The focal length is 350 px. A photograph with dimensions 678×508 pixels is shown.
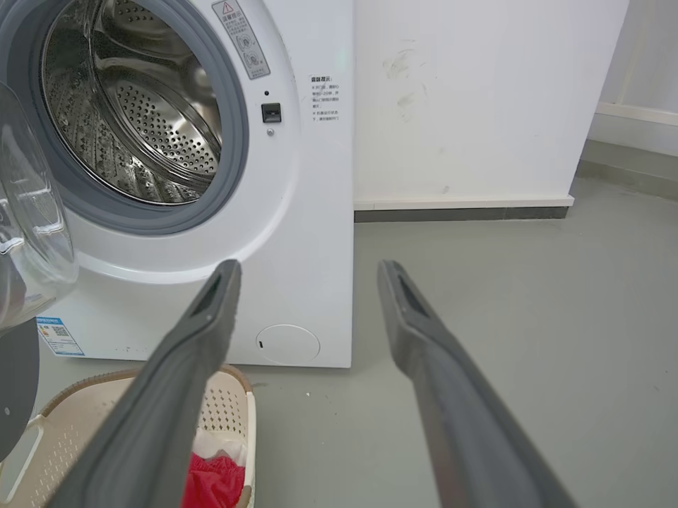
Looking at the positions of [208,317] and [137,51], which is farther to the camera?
[137,51]

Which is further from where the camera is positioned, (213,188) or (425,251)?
(425,251)

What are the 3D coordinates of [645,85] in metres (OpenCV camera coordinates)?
(1.087, -0.599, 1.299)

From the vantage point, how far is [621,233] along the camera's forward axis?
3.484ft

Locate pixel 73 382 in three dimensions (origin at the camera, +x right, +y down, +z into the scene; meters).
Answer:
(-0.533, 0.258, 0.643)

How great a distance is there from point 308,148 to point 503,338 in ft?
1.915

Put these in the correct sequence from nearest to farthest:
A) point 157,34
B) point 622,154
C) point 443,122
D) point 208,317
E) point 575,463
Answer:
1. point 208,317
2. point 575,463
3. point 157,34
4. point 443,122
5. point 622,154

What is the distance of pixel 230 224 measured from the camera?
1.616 feet

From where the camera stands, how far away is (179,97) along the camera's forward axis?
2.422ft

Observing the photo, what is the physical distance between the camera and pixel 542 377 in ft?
2.204

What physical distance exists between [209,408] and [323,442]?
19.3 cm

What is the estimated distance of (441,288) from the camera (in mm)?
880

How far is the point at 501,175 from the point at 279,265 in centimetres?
81.9

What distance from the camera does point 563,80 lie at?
921 millimetres

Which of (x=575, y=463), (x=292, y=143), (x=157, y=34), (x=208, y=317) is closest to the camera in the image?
(x=208, y=317)

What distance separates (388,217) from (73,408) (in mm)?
925

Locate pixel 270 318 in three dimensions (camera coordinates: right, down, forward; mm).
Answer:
(-117, 108, 577)

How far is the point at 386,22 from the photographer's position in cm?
84.7

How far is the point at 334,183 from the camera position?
0.436 meters

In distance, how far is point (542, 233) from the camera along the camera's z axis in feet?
3.535

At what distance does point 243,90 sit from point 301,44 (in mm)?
89

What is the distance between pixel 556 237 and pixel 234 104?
3.279ft

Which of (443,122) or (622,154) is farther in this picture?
(622,154)
